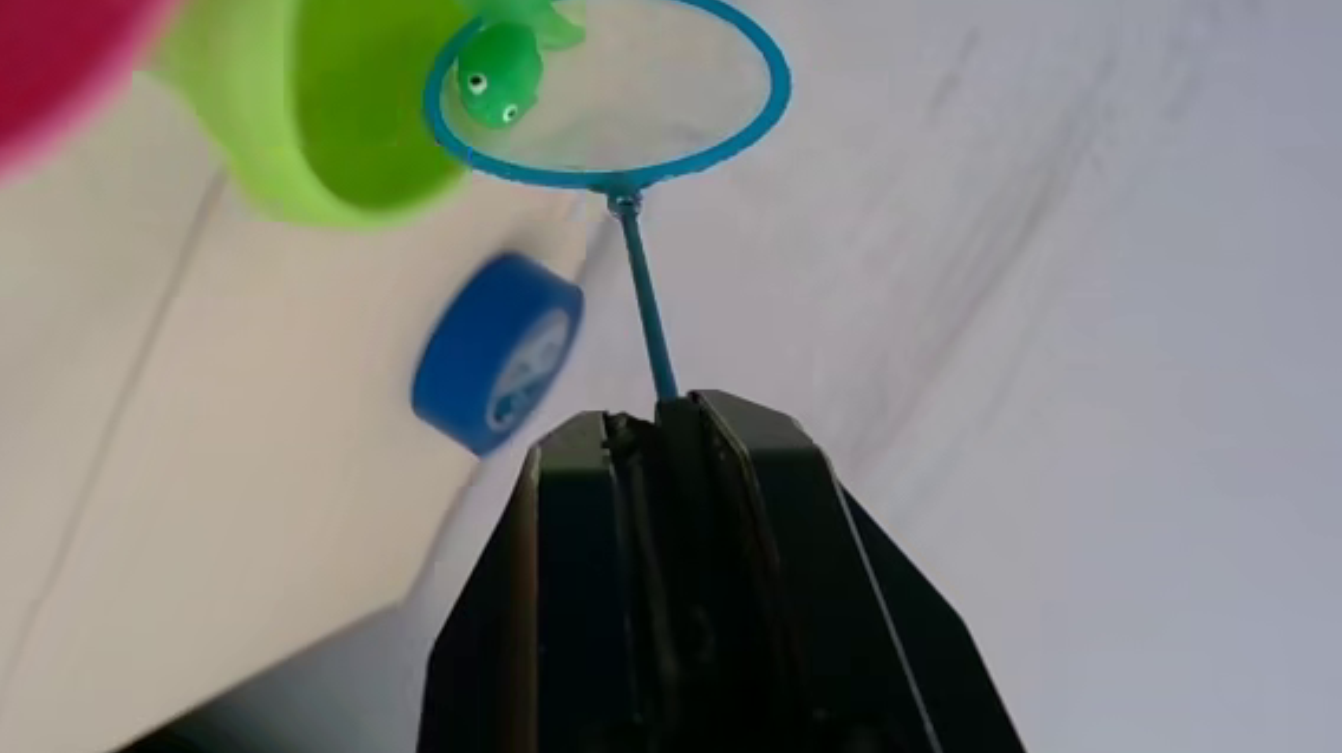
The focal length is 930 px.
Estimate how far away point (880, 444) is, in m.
0.68
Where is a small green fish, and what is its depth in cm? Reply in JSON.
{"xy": [499, 69], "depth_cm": 19.9}
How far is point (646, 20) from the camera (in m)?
0.20
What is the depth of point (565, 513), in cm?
6.9
